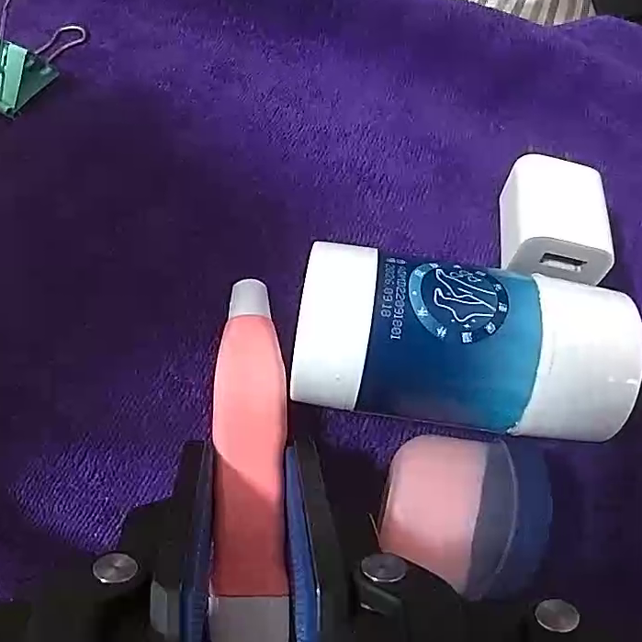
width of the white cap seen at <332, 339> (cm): 1.4
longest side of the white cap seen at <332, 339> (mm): 33
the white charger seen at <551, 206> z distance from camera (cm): 12.5
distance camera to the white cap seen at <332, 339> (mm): 106
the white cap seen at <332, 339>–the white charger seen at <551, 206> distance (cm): 7.0
